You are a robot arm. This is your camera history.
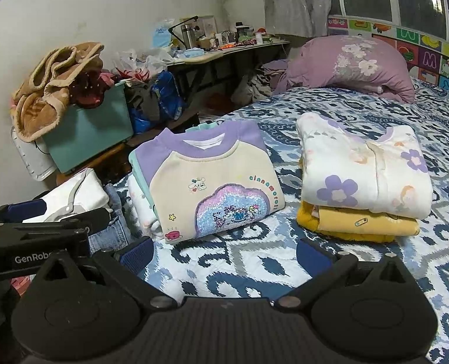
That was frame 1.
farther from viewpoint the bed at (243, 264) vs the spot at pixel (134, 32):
The spot at pixel (134, 32)
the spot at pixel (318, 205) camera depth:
294mm
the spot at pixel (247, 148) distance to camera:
405mm
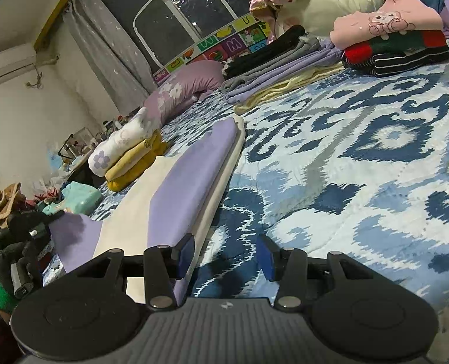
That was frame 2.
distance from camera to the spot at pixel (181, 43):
1590mm
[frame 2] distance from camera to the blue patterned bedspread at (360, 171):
145mm
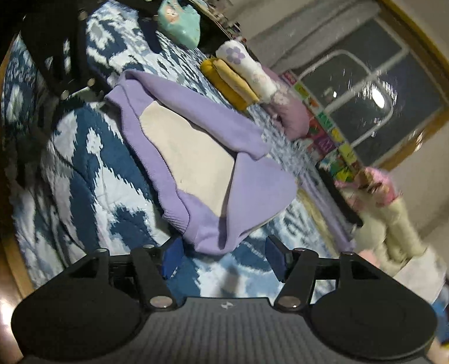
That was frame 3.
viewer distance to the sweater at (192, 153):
234mm
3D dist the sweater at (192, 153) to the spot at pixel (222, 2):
2243mm
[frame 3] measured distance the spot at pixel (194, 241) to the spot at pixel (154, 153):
85mm
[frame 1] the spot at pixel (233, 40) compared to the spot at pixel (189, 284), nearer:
The spot at pixel (189, 284)
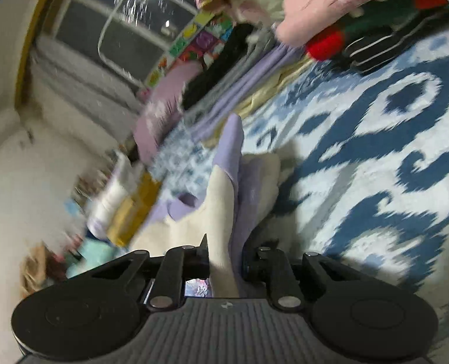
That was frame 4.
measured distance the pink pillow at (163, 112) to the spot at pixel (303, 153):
1176mm
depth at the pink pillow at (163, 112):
1223mm
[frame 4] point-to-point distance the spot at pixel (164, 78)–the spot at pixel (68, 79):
1068mm
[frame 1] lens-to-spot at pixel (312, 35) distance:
1222mm
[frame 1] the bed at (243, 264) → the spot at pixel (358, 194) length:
202mm
